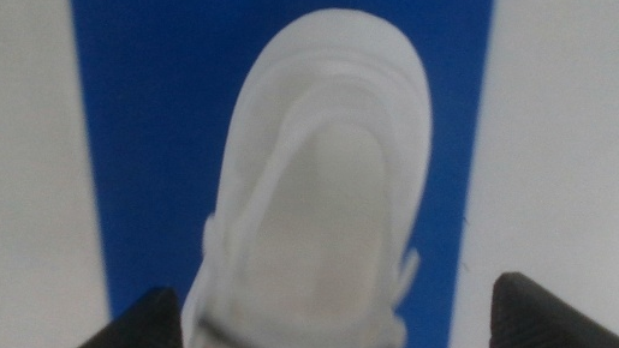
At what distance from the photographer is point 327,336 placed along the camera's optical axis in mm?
158

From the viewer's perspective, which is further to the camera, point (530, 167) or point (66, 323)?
point (66, 323)

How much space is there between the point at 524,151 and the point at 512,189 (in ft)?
0.034

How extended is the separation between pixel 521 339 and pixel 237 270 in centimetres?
8.0

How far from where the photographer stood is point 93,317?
0.161m

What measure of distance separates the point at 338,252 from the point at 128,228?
59mm

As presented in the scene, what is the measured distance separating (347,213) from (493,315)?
0.048 meters

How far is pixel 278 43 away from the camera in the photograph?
136 millimetres

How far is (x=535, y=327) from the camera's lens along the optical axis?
9.5 centimetres

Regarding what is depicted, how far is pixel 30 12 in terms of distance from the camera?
13.8 cm

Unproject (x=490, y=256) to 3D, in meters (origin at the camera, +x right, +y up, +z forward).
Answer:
(0.050, -0.023, 0.149)

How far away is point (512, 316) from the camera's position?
104 millimetres

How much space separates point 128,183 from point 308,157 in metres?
0.049

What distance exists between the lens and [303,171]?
145 millimetres

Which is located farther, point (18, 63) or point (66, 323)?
point (66, 323)

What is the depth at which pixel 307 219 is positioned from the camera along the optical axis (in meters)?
0.150

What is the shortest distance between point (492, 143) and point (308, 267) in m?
0.061

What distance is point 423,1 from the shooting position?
132 millimetres

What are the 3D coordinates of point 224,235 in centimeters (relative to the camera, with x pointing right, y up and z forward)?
(-2.4, -1.7, 15.1)

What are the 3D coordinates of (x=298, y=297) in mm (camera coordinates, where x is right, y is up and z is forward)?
(-3, -36, 156)
